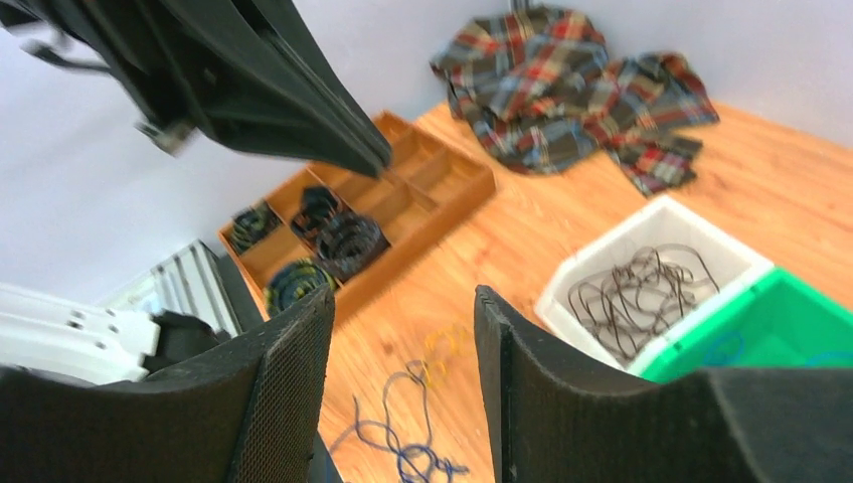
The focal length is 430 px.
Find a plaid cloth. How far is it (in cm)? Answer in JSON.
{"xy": [552, 103], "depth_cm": 66.2}
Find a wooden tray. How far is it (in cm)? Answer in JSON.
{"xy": [437, 185], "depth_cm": 66.4}
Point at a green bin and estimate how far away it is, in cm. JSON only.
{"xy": [780, 327], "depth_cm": 40.2}
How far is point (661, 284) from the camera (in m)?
0.470
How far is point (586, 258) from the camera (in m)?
0.439
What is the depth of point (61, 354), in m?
0.353
